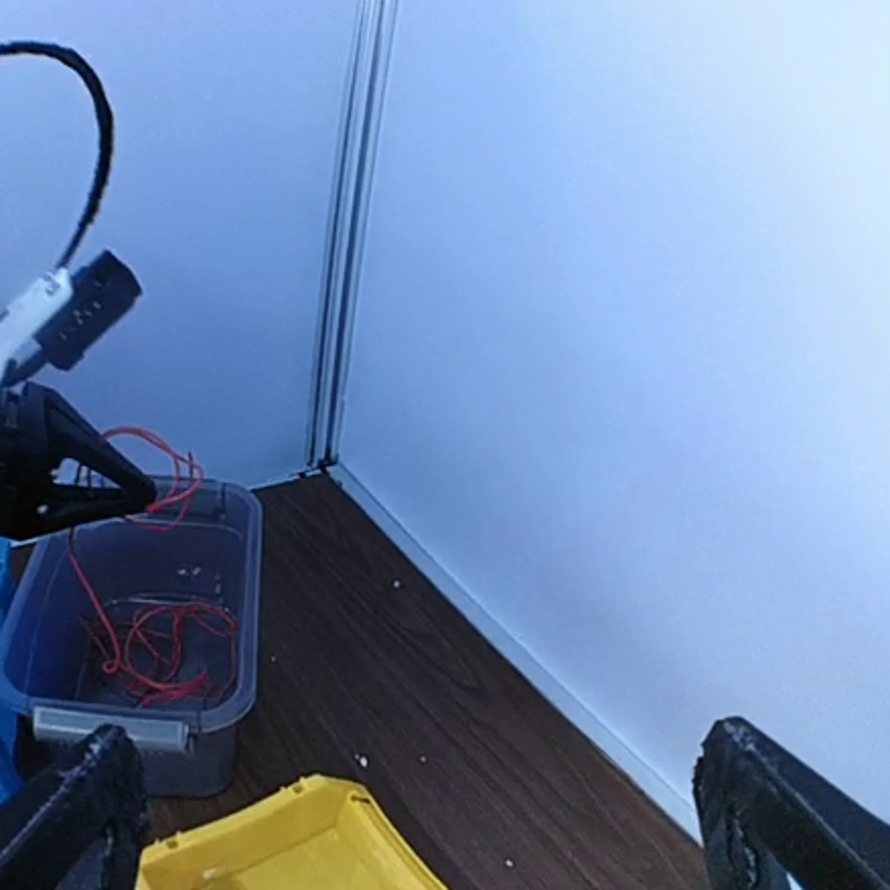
**Suppose you drive the end effector forward by 0.3 m. Would you still come up short of the small yellow bin near (317, 836)?
(A) Yes
(B) No**
B

**Lining up with the small yellow bin near (317, 836) — what's the left/right and up/down move for the gripper?
(A) 0.069 m left, 0.360 m up
(B) 0.069 m right, 0.360 m up
(C) 0.069 m left, 0.360 m down
(D) 0.069 m right, 0.360 m down**
C

